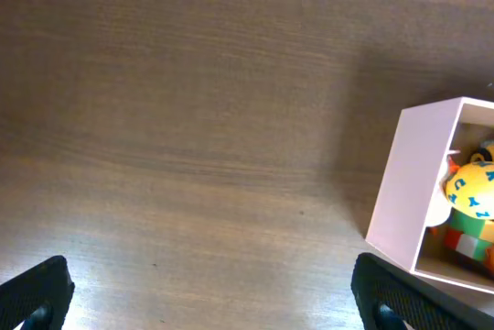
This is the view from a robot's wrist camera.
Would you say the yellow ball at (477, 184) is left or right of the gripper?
Right.
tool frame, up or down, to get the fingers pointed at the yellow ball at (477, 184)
Down.
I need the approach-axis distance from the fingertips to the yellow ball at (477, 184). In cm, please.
20.6 cm.
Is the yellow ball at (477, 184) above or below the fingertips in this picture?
Above.
